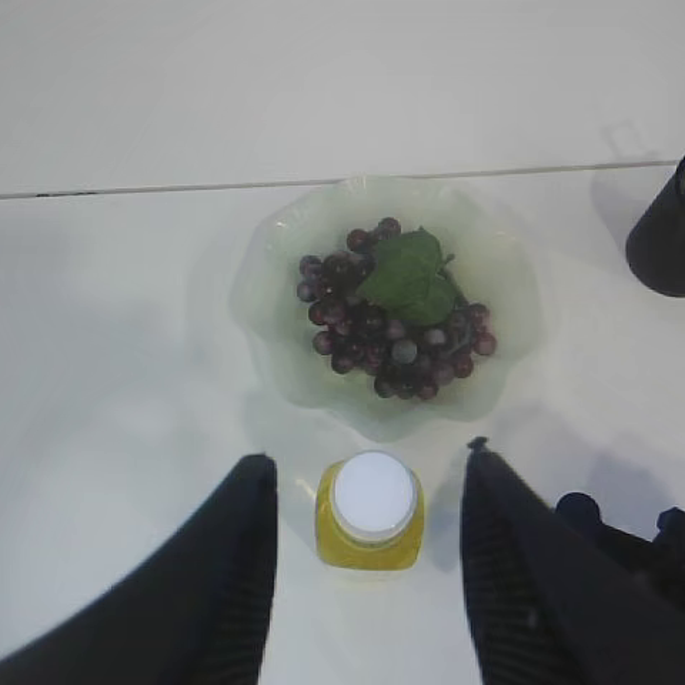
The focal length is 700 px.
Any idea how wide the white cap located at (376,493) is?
39 mm
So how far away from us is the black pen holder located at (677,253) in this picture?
546 mm
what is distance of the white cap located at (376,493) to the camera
326 mm
